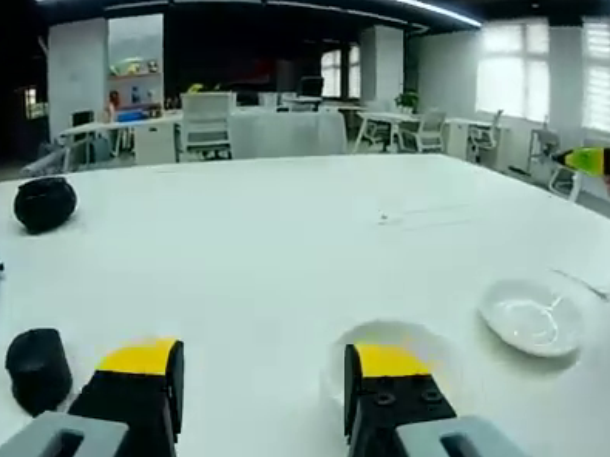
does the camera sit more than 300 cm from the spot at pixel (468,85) yes
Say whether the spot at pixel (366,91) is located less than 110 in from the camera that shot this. no
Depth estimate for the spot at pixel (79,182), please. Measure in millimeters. It's roughly 770 mm from the lens.
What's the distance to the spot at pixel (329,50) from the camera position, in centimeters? Estimated at 532.7 cm.
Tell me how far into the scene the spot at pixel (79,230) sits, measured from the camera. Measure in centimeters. Somewhere near 48.6 cm.
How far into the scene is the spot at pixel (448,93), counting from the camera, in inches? I'd estimate 215.0 in.
